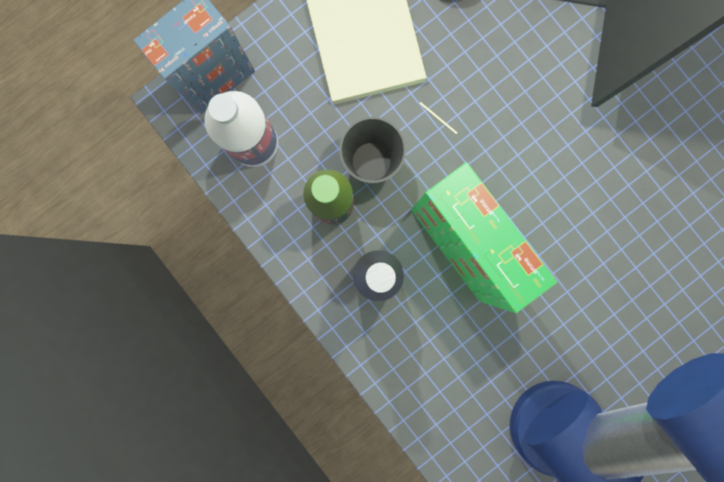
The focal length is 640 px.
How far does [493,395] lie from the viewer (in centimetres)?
87.8

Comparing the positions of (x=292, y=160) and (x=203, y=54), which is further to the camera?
(x=292, y=160)

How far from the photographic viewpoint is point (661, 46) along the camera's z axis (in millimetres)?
611

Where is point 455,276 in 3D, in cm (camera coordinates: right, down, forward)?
(13.0, 4.9, 88.4)

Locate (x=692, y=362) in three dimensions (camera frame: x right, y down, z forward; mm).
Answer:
(331, 122, 638)

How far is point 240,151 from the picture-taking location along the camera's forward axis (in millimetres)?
770

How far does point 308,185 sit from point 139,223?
3.773ft

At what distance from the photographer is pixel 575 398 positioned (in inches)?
30.06

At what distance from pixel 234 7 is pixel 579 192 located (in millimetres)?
1252

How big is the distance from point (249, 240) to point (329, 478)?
106.8 centimetres

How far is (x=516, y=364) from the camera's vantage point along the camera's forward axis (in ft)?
2.885

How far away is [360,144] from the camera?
878 mm

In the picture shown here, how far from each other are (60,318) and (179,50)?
1.708ft

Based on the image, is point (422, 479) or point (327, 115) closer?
point (327, 115)

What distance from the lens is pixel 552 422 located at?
75.5 cm

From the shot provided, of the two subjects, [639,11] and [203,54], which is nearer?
[639,11]

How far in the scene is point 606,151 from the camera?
0.890 metres

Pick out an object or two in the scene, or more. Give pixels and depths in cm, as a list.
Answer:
- box [482, 242]: 67.3 cm
- cup [372, 149]: 88.5 cm
